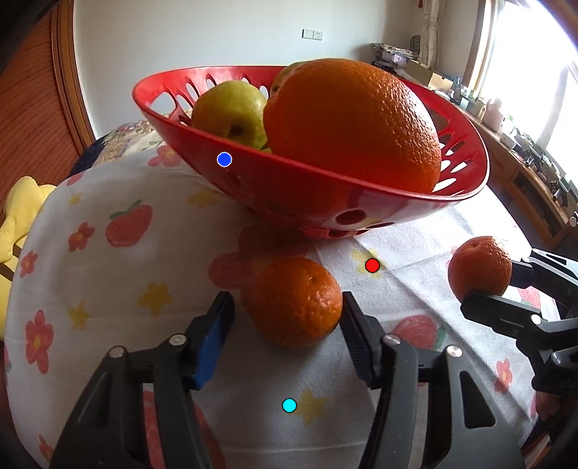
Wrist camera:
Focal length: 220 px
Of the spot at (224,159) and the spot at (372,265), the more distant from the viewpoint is the spot at (372,265).
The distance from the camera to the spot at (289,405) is 9.2cm.
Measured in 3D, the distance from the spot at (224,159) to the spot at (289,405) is 11.6cm.
